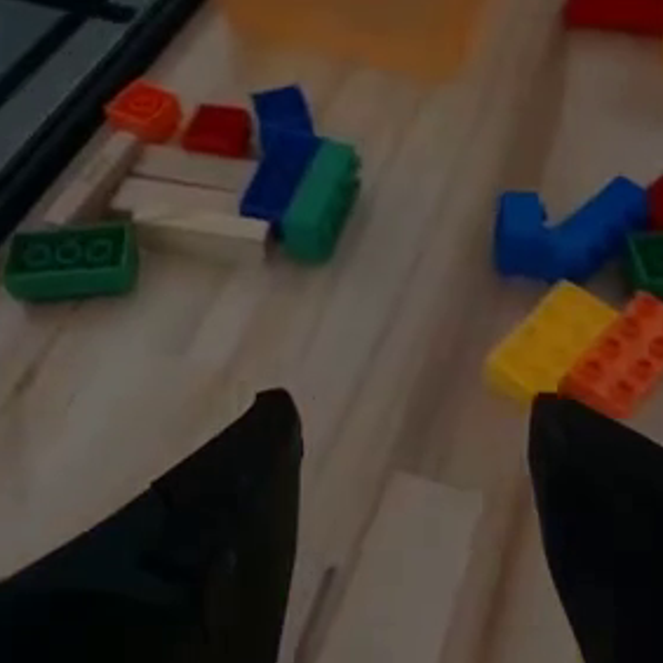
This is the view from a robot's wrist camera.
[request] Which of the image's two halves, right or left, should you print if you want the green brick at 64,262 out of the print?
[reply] Right
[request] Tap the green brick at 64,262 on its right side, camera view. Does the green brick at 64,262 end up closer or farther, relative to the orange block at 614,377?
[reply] Farther
